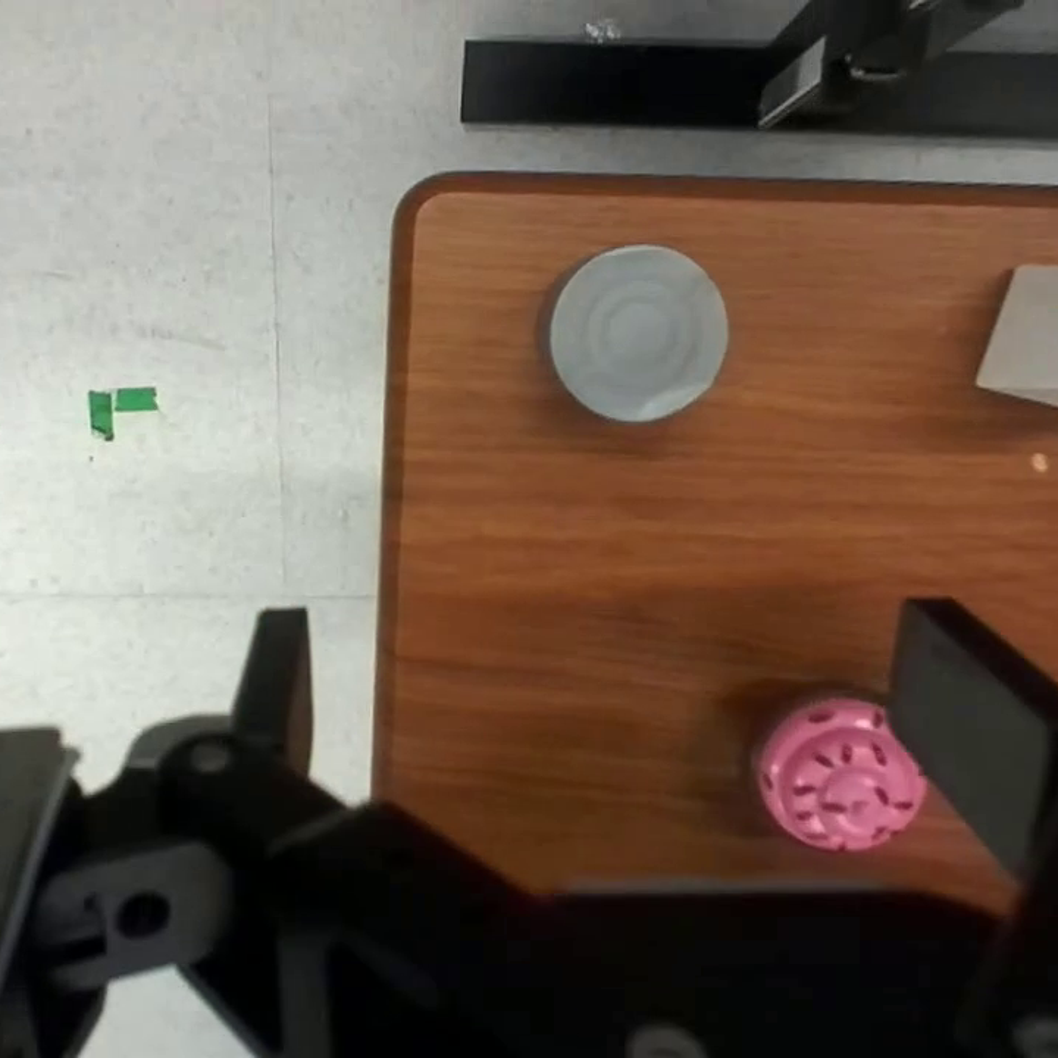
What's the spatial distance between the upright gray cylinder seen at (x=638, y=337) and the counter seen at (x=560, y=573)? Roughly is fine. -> 0.10 metres
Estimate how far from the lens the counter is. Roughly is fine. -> 0.34 metres
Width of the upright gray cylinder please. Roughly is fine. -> 0.04 metres
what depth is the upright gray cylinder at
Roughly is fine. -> 0.27 metres
